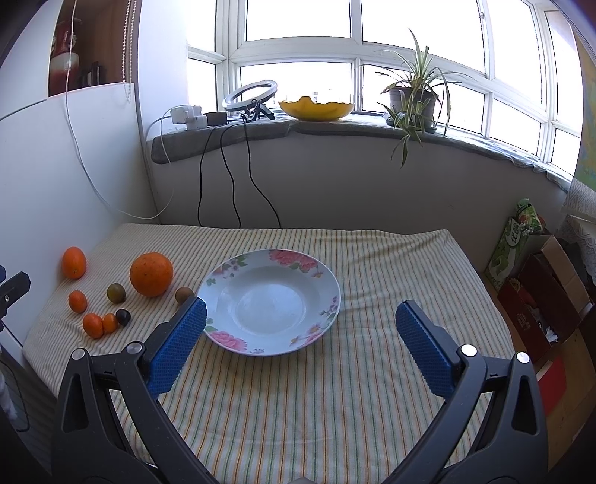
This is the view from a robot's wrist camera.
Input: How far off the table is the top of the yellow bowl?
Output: Approximately 23.9 cm
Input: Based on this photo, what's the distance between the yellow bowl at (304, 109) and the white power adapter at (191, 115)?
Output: Approximately 30.3 cm
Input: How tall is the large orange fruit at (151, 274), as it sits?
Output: Approximately 5.4 cm
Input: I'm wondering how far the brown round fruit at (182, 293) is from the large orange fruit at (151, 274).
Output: Approximately 5.5 cm
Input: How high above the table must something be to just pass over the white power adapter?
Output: Approximately 25.6 cm
